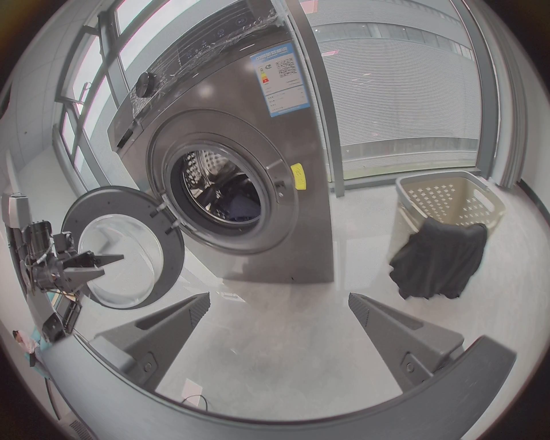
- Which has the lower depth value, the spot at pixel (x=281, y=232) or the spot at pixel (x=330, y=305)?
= spot at pixel (x=281, y=232)
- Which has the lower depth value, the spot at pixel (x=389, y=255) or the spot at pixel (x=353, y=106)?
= spot at pixel (x=389, y=255)
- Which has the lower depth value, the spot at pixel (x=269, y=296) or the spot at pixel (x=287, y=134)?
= spot at pixel (x=287, y=134)
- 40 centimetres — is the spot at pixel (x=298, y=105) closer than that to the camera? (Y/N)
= Y.
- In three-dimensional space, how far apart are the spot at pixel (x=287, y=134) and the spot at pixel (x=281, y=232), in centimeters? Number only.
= 25.1
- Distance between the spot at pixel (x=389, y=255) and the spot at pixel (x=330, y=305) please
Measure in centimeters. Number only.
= 32.4
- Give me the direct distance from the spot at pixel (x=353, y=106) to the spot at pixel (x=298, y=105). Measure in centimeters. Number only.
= 84.7
